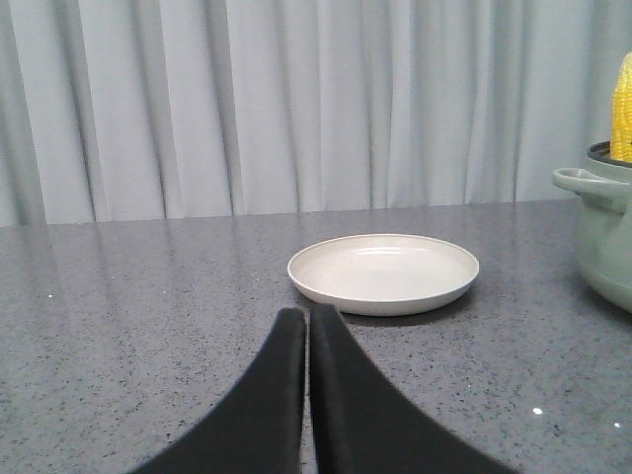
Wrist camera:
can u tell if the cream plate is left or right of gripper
right
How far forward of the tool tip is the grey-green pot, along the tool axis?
25.7 centimeters
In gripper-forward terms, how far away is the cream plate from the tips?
37.0 centimeters
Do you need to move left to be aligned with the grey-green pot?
no
